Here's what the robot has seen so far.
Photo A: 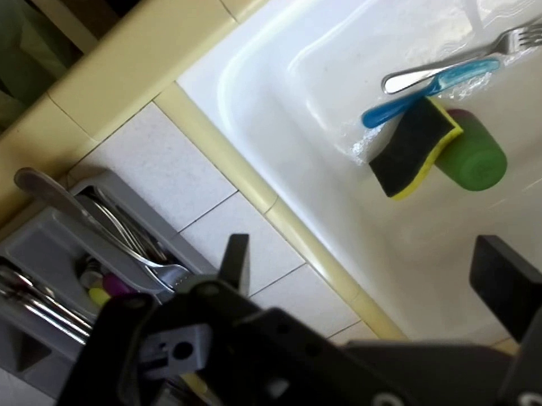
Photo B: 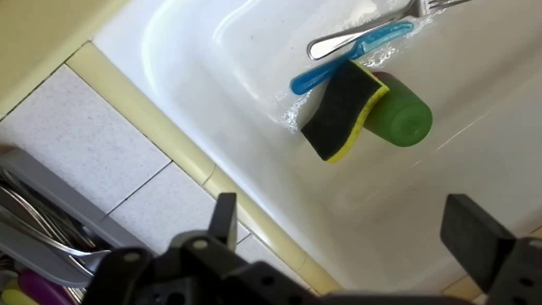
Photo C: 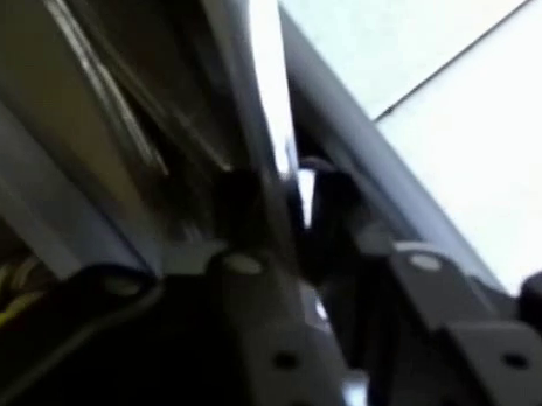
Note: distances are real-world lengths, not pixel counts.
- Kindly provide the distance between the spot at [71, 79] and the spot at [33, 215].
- Around 2.8 cm
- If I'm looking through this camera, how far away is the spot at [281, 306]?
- Around 11.9 cm
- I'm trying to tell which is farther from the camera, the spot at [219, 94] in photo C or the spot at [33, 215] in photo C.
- The spot at [219, 94] in photo C
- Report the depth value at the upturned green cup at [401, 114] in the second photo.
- Around 44.1 cm
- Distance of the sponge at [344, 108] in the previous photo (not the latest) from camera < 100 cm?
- Yes
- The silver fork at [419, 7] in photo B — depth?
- Around 48.4 cm
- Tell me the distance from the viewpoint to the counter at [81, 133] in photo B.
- Around 29.8 cm
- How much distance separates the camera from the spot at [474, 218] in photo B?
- Around 13.6 cm
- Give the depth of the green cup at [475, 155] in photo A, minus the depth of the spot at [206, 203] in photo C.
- 26.8 cm
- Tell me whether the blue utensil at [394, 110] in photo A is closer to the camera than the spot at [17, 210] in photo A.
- No
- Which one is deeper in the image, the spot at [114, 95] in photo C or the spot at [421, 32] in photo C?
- The spot at [421, 32] in photo C
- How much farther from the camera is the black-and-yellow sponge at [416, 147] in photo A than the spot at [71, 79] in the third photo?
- 33.1 cm
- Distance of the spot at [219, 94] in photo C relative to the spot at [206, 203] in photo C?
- Around 2.3 cm
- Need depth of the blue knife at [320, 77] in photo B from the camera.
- Around 49.7 cm
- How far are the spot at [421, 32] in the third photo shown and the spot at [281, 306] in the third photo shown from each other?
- Around 10.4 cm
